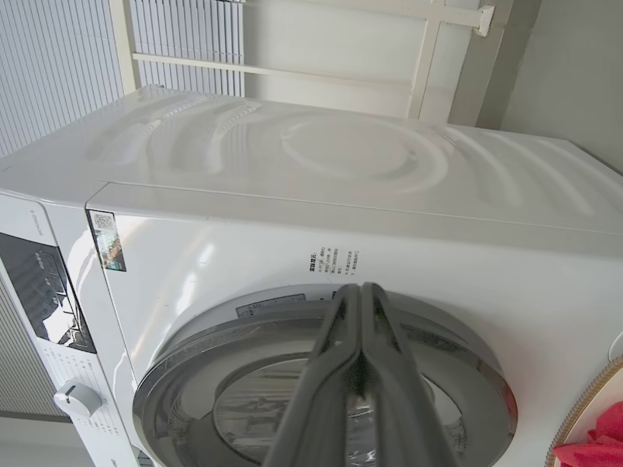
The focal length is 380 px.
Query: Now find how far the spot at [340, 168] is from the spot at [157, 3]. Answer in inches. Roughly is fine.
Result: Roughly 37 inches in a straight line.
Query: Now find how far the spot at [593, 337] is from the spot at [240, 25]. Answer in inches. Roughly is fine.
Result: Roughly 43 inches in a straight line.
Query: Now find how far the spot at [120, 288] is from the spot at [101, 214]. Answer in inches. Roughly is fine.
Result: Roughly 4 inches in a straight line.
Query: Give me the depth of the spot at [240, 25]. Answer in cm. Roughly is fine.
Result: Looks like 105 centimetres.
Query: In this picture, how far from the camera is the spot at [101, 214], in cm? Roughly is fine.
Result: The depth is 37 centimetres.
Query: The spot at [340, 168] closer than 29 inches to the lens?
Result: Yes
